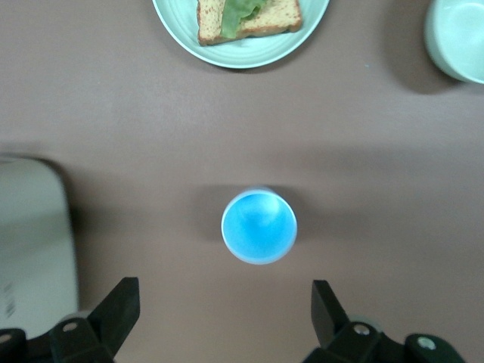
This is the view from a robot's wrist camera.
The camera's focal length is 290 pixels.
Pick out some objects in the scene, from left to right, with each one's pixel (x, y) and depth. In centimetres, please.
white plastic box: [38, 288]; 32.2 cm
light green plate: [178, 17]; 33.0 cm
blue cup: [259, 227]; 38.0 cm
bread slice: [276, 17]; 31.8 cm
light green bowl: [454, 32]; 32.2 cm

